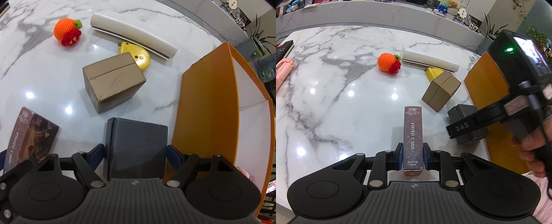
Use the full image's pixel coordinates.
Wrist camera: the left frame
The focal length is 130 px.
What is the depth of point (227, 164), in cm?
7.0
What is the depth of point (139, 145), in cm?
12.3
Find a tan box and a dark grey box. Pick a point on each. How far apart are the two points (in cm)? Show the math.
Tan box: at (114, 80), depth ≈ 12.8 cm
Dark grey box: at (138, 138), depth ≈ 12.4 cm
Gap in the image plane ≈ 6.2 cm
Depth gap = 12.8 − 12.4 = 0.4 cm
Total distance = √(gap in the image plane² + depth gap²) = √(6.2² + 0.4²) = 6.2 cm
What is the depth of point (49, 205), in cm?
3.6
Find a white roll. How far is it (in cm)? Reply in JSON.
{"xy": [133, 32], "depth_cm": 19.1}
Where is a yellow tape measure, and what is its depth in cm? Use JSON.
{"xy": [138, 55], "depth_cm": 19.2}
